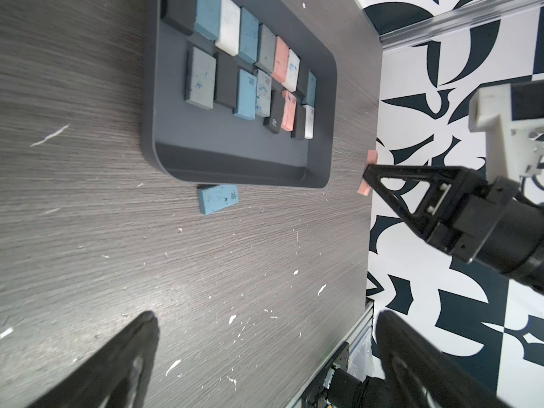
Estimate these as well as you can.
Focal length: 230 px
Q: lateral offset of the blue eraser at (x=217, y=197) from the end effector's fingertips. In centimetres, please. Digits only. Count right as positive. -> -5
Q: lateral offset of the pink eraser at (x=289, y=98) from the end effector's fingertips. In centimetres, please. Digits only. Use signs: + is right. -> 4
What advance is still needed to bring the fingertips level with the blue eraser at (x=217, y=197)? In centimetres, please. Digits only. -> 15
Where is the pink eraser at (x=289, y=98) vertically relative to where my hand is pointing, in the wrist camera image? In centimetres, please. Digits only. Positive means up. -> 6
